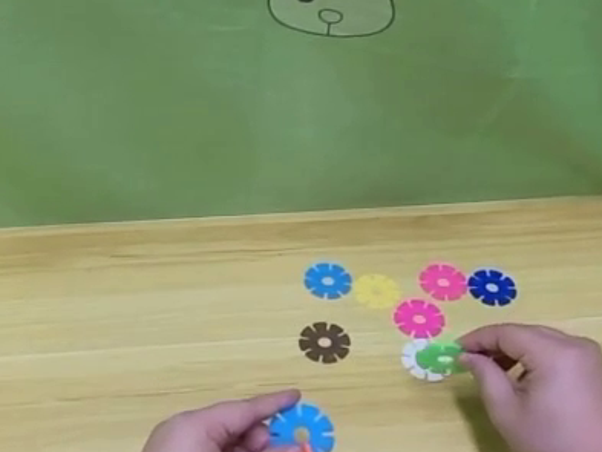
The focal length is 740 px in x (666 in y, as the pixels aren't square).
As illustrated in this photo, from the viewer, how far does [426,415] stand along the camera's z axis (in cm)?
57.5

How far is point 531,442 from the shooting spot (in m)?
0.453

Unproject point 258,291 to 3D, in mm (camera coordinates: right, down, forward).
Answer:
(-37, 62, 643)

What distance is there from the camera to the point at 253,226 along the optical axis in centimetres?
68.9

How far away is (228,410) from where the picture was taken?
43.5 cm

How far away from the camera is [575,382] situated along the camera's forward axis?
1.436 ft

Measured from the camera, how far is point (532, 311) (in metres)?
0.655

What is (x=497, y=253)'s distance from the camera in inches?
27.32

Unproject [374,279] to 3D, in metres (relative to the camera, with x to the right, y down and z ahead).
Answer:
(0.065, 0.053, 0.665)

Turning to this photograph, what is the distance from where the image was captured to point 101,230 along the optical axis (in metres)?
0.667

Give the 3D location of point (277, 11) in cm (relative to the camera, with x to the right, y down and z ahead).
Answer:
(-1.7, -16.5, 50.7)

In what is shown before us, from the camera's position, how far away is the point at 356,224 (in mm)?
707
